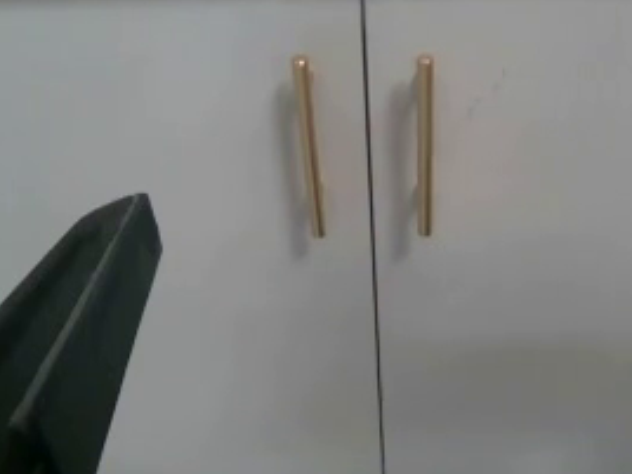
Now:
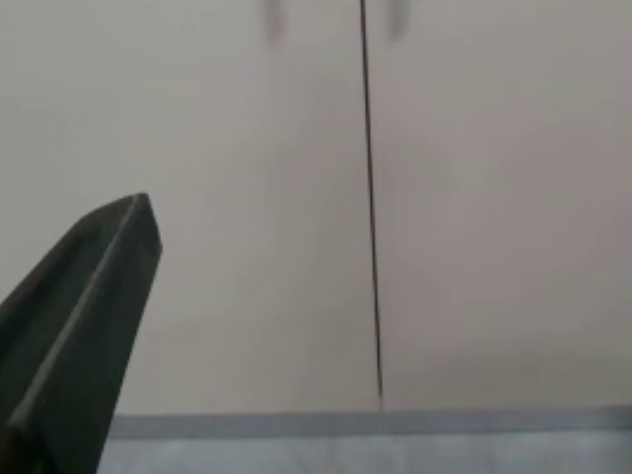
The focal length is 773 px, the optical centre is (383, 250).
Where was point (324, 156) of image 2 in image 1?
[339, 337]
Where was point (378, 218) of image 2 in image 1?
[384, 378]
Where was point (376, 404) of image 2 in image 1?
out of view
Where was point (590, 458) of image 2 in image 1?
out of view
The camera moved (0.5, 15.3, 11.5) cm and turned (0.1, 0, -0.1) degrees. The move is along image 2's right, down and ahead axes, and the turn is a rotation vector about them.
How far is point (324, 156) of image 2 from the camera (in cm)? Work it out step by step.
Match in image 1: (339, 337)
Lens distortion: small
Corrected for the turn = (339, 337) rotated by (-0.1, 0, 0.1) degrees = (339, 338)
Disparity in y = 338 − 156 = 182 px
Pixels from centre = 338 − 250 = 88 px
Depth = (focal length × move down − pixels from centre × move ahead) ÷ disparity = (773 × 15.3 − 88 × 11.5) ÷ 182 = (11826.9 − 1012) ÷ 182 = 10814.9 ÷ 182 = 59.4 cm
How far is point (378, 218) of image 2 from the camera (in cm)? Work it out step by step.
Match in image 1: (384, 378)
Lens distortion: small
Corrected for the turn = (384, 378) rotated by (-0.1, 0, 0.1) degrees = (384, 379)
Disparity in y = 379 − 218 = 161 px
Pixels from centre = 379 − 250 = 129 px
Depth = (focal length × move down − pixels from centre × move ahead) ÷ disparity = (773 × 15.3 − 129 × 11.5) ÷ 161 = (11826.9 − 1483.5) ÷ 161 = 10343.4 ÷ 161 = 64.2 cm
